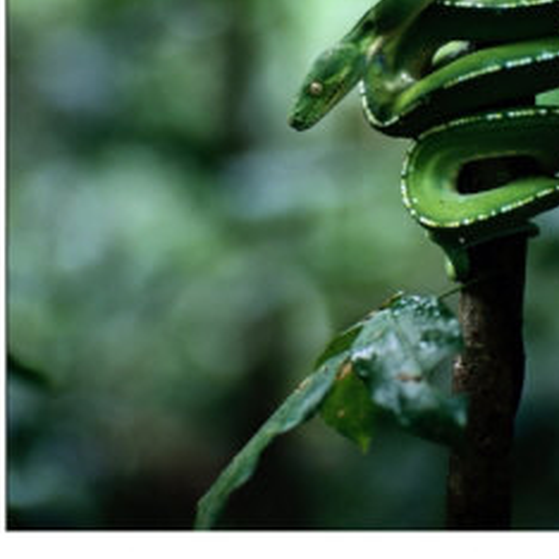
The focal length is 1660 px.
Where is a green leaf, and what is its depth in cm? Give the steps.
Pixel: (364, 388)
Edge pixels: (197, 505), (457, 328)
Size in the image = sqrt((457 - 197)**2 + (505 - 328)**2) = 315 px
True size ~ 13.5 cm
Distance = focal length * true size / size in the image = 1660 * 13.5 / 315 = 71.1 cm
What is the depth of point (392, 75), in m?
0.79
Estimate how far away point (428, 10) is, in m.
0.78
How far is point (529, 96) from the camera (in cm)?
76.5
